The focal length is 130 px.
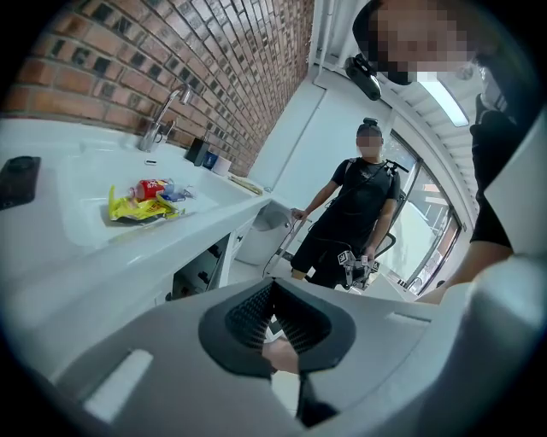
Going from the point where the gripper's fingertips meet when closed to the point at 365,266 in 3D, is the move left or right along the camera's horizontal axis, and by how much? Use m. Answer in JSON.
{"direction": "right", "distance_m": 0.525}

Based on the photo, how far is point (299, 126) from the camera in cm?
144.6

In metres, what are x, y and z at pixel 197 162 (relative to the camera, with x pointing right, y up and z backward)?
(-0.386, 0.277, -0.571)

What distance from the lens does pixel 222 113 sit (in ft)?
2.071

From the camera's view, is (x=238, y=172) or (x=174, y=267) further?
(x=238, y=172)

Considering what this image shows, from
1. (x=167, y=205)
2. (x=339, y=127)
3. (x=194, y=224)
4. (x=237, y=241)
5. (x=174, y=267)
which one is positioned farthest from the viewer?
(x=339, y=127)

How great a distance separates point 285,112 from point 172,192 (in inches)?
68.41

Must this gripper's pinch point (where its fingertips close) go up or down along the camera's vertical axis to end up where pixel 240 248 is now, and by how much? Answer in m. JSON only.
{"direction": "down", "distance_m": 0.263}

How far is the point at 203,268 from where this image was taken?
54.2 cm

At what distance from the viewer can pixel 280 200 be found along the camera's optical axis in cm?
123.8

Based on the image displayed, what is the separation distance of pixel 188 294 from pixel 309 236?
86.0cm

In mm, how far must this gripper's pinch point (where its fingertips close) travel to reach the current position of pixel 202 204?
531

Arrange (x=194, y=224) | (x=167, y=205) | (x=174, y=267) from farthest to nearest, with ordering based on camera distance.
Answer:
(x=167, y=205)
(x=194, y=224)
(x=174, y=267)

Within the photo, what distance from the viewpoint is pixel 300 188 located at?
5.261ft

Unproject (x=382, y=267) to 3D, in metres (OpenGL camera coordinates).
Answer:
(2.203, -1.025, -2.055)

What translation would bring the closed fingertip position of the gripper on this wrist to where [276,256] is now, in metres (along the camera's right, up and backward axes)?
(0.026, -0.376, -1.257)

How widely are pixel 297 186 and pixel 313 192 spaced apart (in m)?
0.221

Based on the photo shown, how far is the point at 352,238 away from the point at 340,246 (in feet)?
0.315

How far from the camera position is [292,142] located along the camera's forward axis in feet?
4.936

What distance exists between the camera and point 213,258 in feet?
1.681

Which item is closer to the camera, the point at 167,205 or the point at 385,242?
the point at 167,205

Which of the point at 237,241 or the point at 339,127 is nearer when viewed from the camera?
the point at 237,241

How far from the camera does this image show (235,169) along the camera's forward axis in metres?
1.259

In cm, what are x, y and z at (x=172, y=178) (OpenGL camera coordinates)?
(-39.4, 15.0, -41.8)

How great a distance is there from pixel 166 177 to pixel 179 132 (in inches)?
10.26

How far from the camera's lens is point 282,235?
4.189 ft

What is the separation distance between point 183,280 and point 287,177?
1.489m
